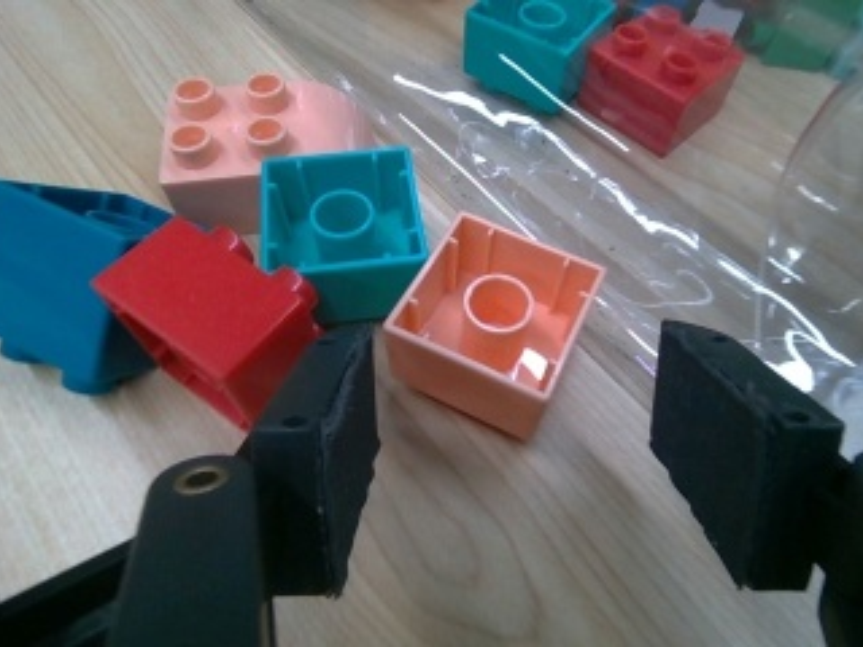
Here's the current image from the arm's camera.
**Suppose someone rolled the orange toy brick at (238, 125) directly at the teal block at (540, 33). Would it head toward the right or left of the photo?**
right

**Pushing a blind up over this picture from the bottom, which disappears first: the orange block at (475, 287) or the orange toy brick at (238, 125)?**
the orange block

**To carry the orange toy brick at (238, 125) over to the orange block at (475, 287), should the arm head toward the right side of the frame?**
yes

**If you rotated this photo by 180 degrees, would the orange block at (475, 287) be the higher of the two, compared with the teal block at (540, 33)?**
yes

